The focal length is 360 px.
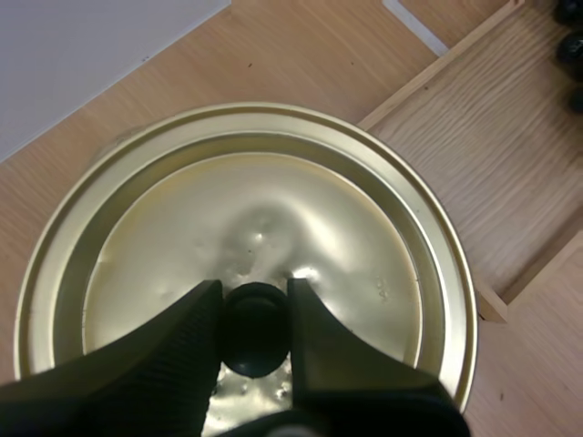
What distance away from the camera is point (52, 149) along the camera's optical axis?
10.24 inches

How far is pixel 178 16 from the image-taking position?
0.28m

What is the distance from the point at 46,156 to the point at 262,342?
0.787 feet

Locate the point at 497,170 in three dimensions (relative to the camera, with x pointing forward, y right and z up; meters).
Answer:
(0.261, 0.149, 0.031)

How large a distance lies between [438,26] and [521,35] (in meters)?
0.07

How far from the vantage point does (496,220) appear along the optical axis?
0.25m

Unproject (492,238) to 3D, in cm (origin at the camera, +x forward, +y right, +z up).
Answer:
(24.9, 13.8, -1.8)

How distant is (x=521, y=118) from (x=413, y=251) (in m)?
0.18

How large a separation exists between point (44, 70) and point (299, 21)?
20.2 cm

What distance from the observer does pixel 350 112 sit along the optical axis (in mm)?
275

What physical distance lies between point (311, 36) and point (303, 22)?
1.5cm

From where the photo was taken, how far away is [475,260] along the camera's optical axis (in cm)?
24.4

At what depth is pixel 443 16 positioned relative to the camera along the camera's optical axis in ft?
0.97

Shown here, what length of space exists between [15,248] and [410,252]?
258 millimetres

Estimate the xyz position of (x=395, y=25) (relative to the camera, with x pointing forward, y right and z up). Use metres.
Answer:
(0.293, 0.083, 0.156)

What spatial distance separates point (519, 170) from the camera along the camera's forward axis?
0.26 meters

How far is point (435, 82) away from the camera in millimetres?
274

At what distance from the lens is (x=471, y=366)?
15.7 cm
